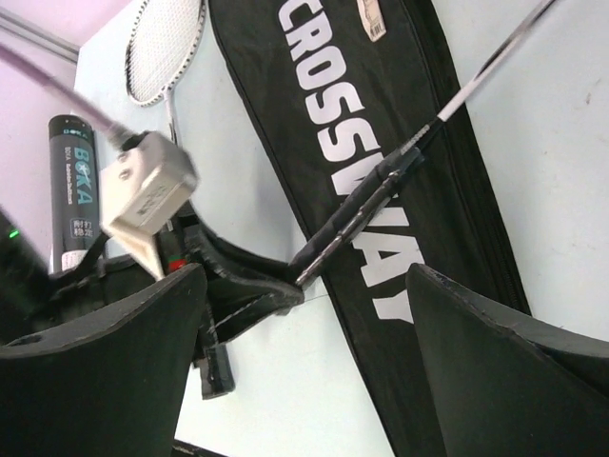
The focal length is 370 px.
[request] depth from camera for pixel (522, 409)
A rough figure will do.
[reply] 7 centimetres
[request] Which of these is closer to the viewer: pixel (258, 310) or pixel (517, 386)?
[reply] Pixel (517, 386)
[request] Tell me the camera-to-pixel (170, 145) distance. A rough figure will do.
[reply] 20 centimetres
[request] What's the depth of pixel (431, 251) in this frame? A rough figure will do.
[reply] 27 centimetres
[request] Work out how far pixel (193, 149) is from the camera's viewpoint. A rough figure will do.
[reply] 48 centimetres
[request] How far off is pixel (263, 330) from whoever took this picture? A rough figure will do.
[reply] 36 centimetres
